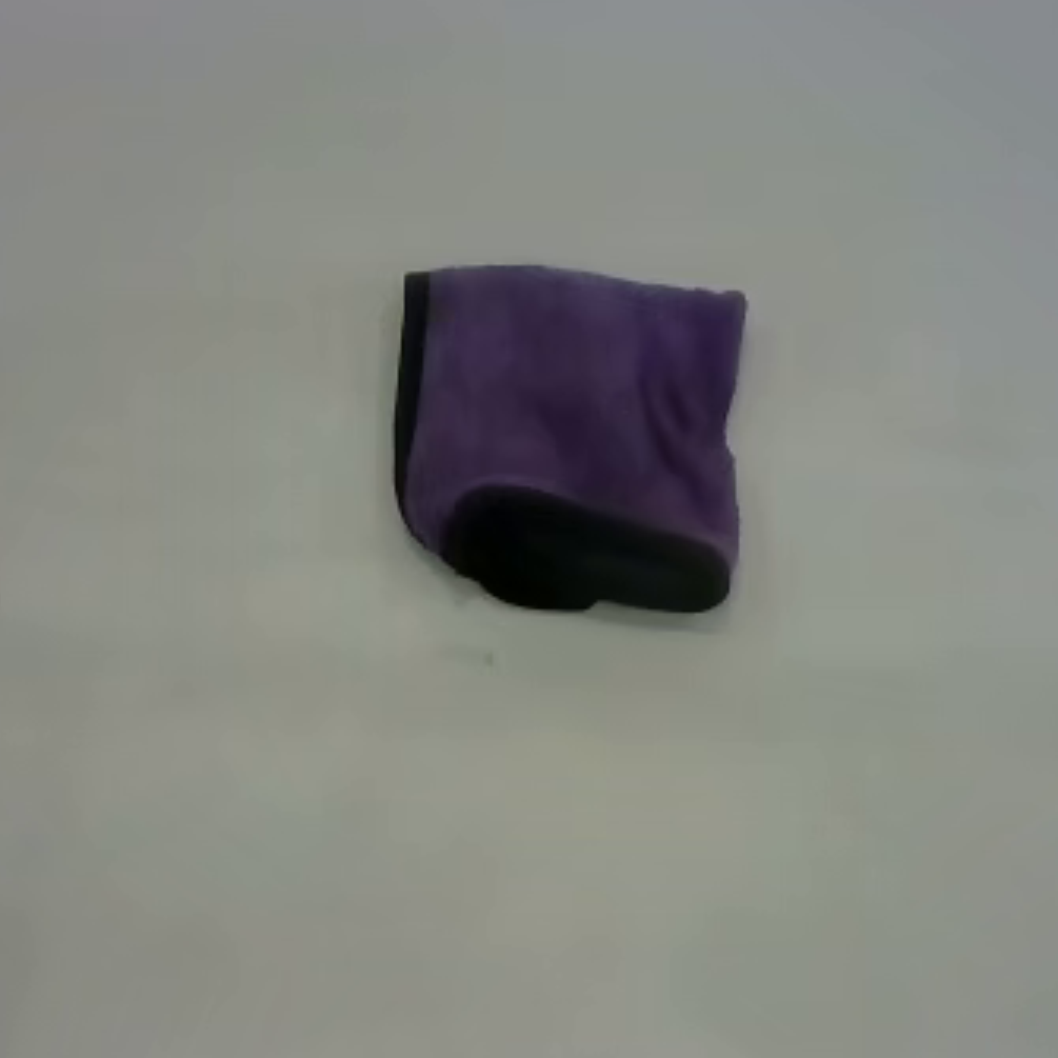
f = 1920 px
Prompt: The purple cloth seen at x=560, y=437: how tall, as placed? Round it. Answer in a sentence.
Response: In this pose, the height of the purple cloth seen at x=560, y=437 is 0.03 meters.

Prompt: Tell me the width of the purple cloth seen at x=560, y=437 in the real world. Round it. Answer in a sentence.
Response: The purple cloth seen at x=560, y=437 is roughly 0.10 meters across.

